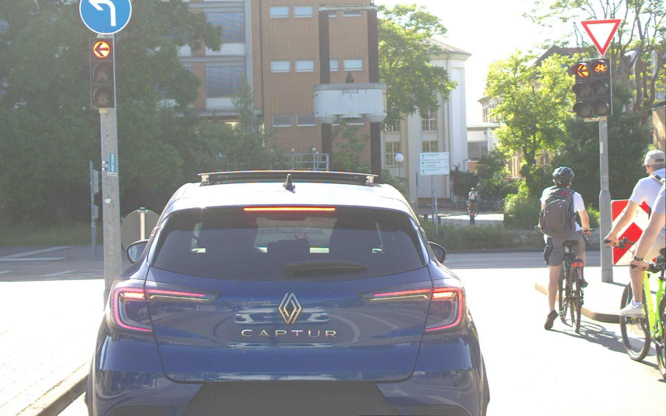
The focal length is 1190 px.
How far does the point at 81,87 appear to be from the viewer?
53.0m

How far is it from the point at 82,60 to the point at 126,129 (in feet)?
11.6

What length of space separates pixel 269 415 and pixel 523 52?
76.6 meters

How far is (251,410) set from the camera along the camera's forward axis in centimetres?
483

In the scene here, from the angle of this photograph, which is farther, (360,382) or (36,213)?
(36,213)

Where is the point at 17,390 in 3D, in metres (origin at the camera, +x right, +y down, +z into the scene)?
(-2.20, 1.30, 8.34)

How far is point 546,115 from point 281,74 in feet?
58.1

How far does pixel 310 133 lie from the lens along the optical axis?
3132 inches

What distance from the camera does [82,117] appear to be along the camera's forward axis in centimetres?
5163

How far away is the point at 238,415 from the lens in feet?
16.4

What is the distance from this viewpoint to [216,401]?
4.81 meters

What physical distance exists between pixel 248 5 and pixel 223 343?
2993 inches

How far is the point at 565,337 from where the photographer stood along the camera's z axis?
12253 mm

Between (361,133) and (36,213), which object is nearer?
(36,213)

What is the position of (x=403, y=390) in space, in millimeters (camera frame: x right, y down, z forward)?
(297, 761, 4869)

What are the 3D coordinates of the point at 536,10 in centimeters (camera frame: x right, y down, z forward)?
(1186, -1107, 6854)

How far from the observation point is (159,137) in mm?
54506

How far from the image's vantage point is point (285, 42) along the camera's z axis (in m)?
79.4

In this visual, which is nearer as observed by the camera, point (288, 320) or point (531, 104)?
point (288, 320)

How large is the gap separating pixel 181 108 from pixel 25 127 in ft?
48.1

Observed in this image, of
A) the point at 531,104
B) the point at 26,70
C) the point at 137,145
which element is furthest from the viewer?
the point at 531,104

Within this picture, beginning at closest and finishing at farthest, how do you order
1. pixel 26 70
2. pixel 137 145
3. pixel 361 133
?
pixel 26 70 → pixel 137 145 → pixel 361 133

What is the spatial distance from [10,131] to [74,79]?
4.49 m
